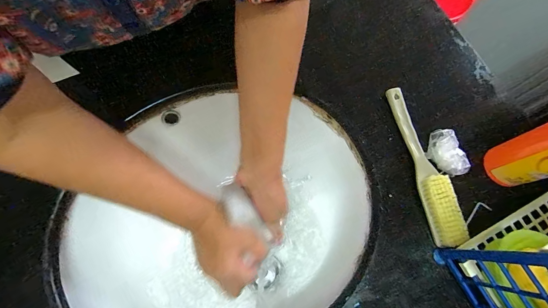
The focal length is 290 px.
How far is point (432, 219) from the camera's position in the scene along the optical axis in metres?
0.368

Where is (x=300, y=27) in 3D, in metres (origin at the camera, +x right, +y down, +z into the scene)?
(0.031, -0.146, 0.330)

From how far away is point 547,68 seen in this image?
0.821 metres

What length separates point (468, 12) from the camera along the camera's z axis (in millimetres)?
1020

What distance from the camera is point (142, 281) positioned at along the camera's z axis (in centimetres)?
49.2

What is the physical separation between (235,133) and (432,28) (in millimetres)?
419

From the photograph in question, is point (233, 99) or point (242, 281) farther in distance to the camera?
point (233, 99)

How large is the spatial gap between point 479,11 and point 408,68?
31.49 inches

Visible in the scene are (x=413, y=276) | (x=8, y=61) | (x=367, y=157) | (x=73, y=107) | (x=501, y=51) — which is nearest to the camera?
(x=8, y=61)

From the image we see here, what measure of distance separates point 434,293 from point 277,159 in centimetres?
25.6

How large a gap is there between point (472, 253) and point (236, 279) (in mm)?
278

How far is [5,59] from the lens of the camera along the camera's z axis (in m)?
0.237

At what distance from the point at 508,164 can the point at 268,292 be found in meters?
0.406

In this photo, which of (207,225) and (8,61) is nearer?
(8,61)

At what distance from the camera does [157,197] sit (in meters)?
0.359

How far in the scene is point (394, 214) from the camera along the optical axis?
387 millimetres

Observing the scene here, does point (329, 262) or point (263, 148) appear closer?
point (263, 148)

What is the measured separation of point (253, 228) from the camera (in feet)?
1.314

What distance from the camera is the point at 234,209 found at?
39.5cm

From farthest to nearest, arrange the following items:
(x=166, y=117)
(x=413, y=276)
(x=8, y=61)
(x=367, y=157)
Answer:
(x=166, y=117) > (x=367, y=157) > (x=413, y=276) > (x=8, y=61)

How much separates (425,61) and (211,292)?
52.5 centimetres

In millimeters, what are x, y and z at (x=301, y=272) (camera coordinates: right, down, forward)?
(50, 201, 511)

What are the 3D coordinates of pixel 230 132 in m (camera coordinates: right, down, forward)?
(-0.090, -0.047, 0.626)
